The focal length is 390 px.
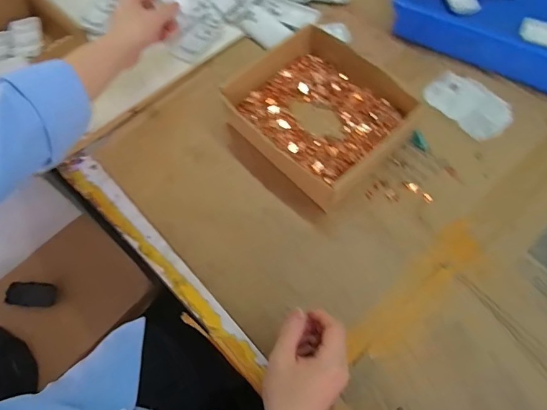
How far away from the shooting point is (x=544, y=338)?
0.439m

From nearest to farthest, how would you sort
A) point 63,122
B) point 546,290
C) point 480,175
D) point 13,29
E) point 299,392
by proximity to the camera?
point 299,392 < point 63,122 < point 546,290 < point 480,175 < point 13,29

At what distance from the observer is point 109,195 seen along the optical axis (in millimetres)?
543

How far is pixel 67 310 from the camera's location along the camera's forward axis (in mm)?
850

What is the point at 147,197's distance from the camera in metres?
0.543

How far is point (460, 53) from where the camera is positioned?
600 millimetres

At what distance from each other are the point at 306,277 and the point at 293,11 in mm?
431

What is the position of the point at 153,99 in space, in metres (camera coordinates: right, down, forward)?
(-0.184, -0.161, 0.595)

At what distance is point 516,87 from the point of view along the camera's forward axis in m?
0.586

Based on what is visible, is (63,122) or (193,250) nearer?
(63,122)

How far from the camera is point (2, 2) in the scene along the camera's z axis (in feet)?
1.964

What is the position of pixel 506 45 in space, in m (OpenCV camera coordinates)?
(0.324, -0.223, 0.566)

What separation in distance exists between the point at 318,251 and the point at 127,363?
0.288 m

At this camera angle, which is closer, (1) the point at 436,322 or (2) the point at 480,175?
(1) the point at 436,322

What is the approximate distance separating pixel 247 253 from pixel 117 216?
186 millimetres

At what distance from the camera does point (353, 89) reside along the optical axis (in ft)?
1.877

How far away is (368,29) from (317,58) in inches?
5.18

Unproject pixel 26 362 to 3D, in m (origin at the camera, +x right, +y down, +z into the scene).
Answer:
(-0.524, 0.334, 0.813)

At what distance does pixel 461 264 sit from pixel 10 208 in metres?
0.833

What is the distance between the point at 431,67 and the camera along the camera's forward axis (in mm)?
610

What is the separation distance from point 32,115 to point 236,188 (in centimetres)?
25.4

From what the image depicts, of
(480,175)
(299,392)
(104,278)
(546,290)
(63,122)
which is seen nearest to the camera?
(299,392)

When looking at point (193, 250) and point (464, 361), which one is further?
point (193, 250)
